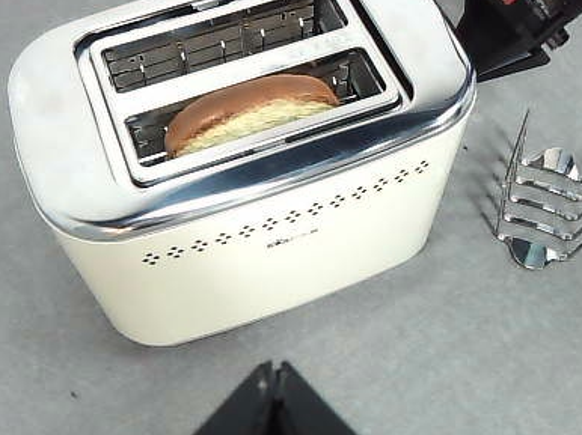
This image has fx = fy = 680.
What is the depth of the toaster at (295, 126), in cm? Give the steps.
True size ≈ 24.0 cm
Edge pixels: (39, 212), (472, 68)
Apparent size = sqrt((472 - 39)^2 + (212 - 68)^2) = 456 px
Distance = focal length * true size / apparent size = 680 * 24.0 / 456 = 35.8 cm
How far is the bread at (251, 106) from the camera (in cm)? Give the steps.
True size ≈ 9.1 cm
Edge pixels: (166, 133), (325, 84)
Apparent size = sqrt((325 - 166)^2 + (133 - 84)^2) = 166 px
Distance = focal length * true size / apparent size = 680 * 9.1 / 166 = 37.3 cm
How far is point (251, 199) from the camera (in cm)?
34.2
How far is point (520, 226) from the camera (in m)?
0.528
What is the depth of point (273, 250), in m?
0.394
